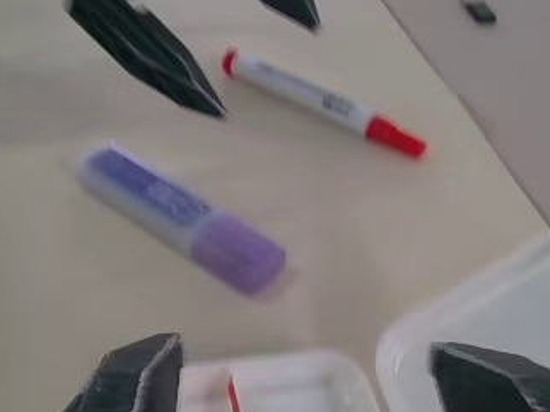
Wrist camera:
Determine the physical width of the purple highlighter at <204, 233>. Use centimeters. approximately 2.4cm
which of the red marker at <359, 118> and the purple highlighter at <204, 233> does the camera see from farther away the red marker
